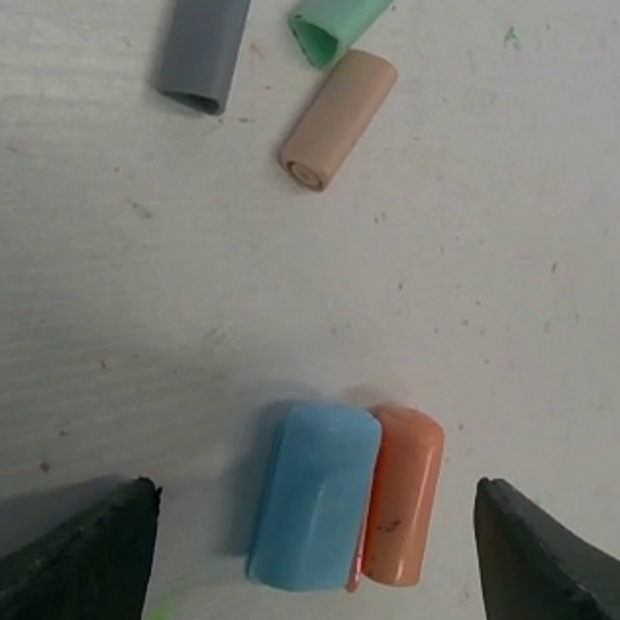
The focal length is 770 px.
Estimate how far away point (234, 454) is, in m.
0.17
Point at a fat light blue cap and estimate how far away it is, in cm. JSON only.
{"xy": [314, 493], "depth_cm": 16.2}
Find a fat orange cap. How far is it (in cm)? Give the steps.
Location: (401, 493)
Edge pixels: (396, 586), (409, 408)
Size in pixels = √((409 - 396)² + (586 - 408)²) = 178 px
True size ≈ 4.2 cm
Depth = focal length × true size / size in pixels = 770 × 4.2 / 178 = 18.2 cm
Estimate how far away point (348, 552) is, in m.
0.17
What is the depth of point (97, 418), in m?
0.14
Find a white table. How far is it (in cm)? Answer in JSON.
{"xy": [14, 316], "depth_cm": 12.9}
